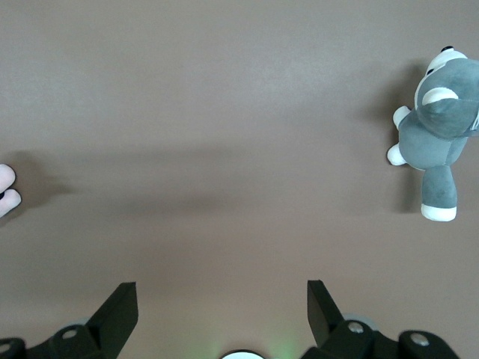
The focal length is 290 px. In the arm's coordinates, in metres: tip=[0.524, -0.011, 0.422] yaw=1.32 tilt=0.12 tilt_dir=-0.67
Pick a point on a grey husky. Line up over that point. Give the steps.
Grey husky: at (438, 131)
Spot straight below the gripper: (244, 162)
Offset right in the image ~ 0.299 m
Offset up in the image ~ 0.066 m
Image right, in the arm's axes = (cos(yaw), sin(yaw)) = (cos(1.32), sin(1.32)) = (0.248, 0.969)
Image up, in the arm's axes = (-sin(yaw), cos(yaw)) = (-0.969, 0.248)
Move = offset right * image right + offset up * image up = 0.299 * (0.248, 0.969) + 0.066 * (-0.969, 0.248) = (0.010, 0.306) m
Target = tip + move = (0.524, -0.011) + (0.010, 0.306) = (0.534, 0.295) m
Distance to move = sqrt(0.010**2 + 0.306**2) = 0.306 m
Lined up before the move (within 0.02 m)? 0.306 >= 0.02, so no
